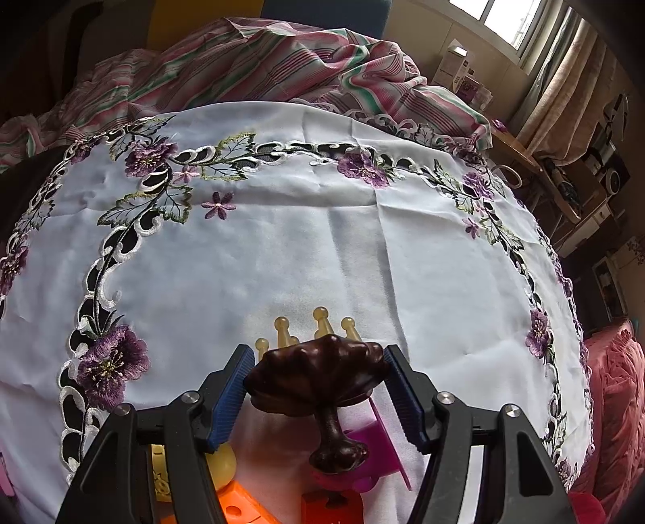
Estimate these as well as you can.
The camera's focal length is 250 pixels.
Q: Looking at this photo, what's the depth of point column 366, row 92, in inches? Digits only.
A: 11.3
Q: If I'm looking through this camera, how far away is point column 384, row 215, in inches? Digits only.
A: 8.4
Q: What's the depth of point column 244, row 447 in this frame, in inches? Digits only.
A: 4.4
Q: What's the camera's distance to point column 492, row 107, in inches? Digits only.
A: 30.5
